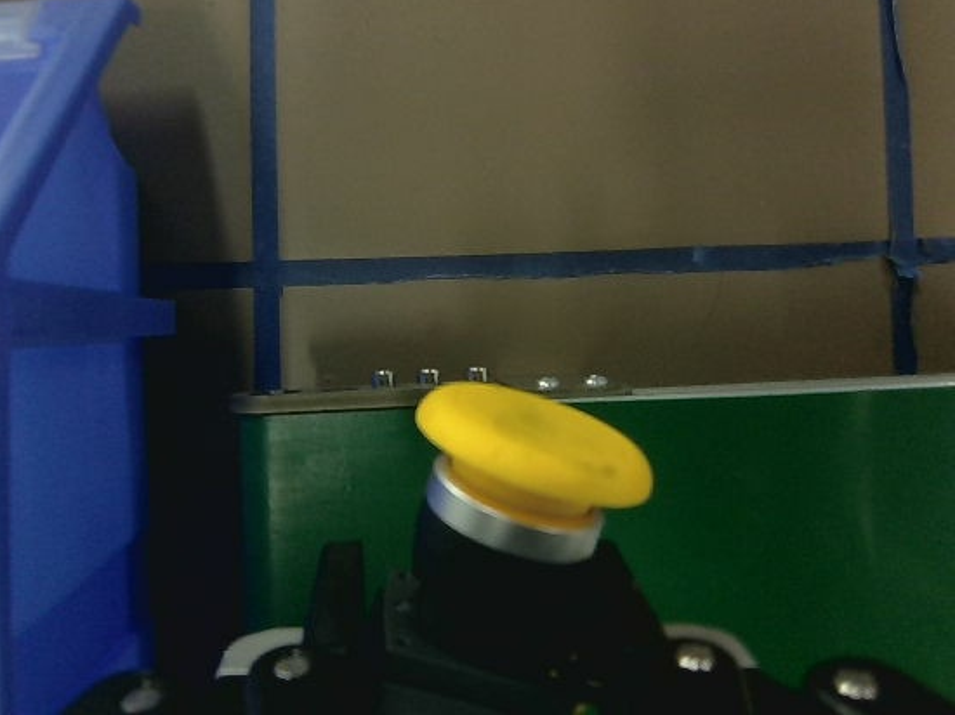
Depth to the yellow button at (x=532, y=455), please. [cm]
12.7
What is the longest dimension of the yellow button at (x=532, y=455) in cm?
4.1
